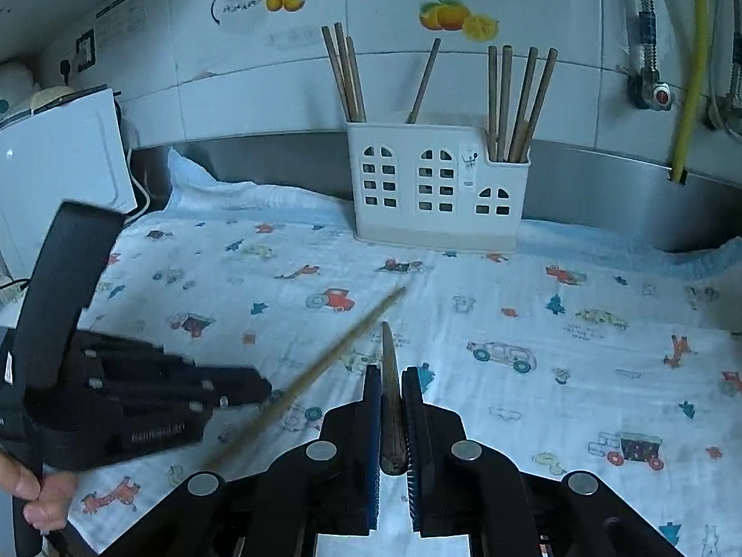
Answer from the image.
Question: Determine whether the white patterned cloth or the white perforated utensil holder is closer to the camera.
Answer: white patterned cloth

Question: How much is the width of the white perforated utensil holder in cm? Roughly is fine.
Answer: 19

Question: Give me the direct distance from the white patterned cloth at (604, 354) to the white perforated utensil holder at (426, 186). [cm] Roughly is fine.
Answer: 24

